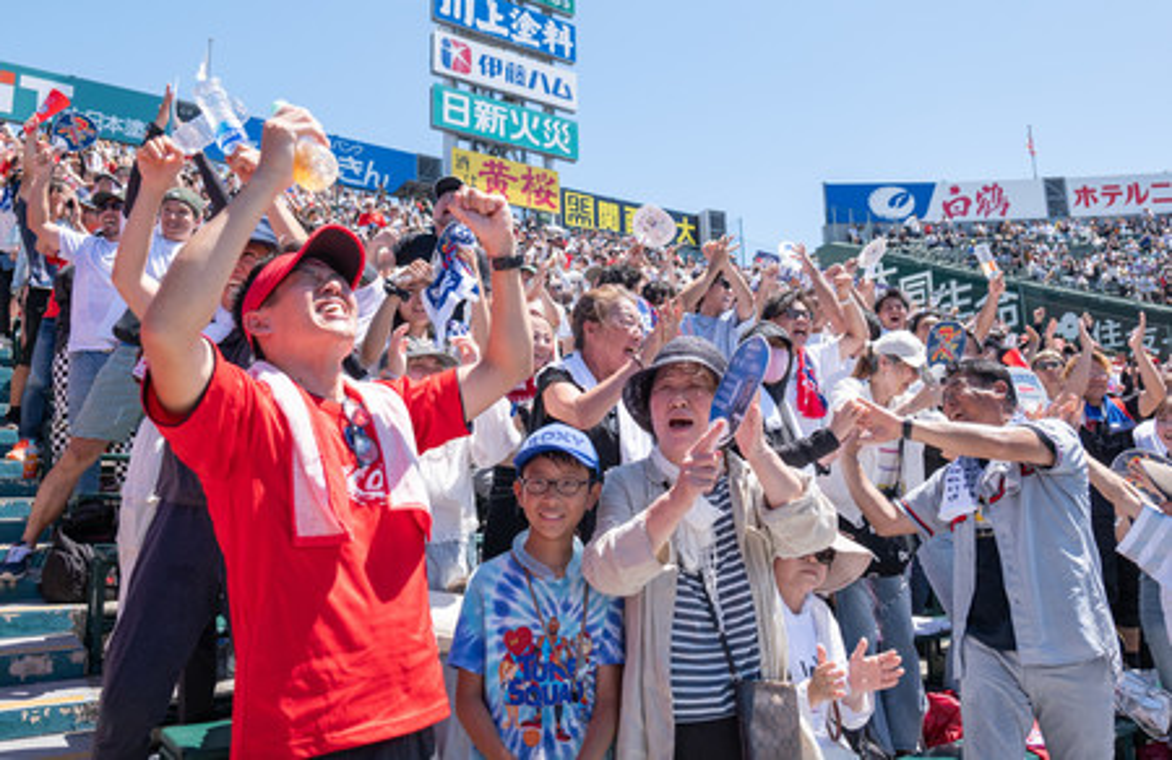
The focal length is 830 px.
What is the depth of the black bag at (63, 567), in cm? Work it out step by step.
Opposite edges: (61, 531), (61, 604)
Actual span ≈ 37.3 cm
Span in the image = 604 - 531 = 73 px
Depth = focal length · actual span / span in the image = 830 · 37.3 / 73 = 424.1 cm
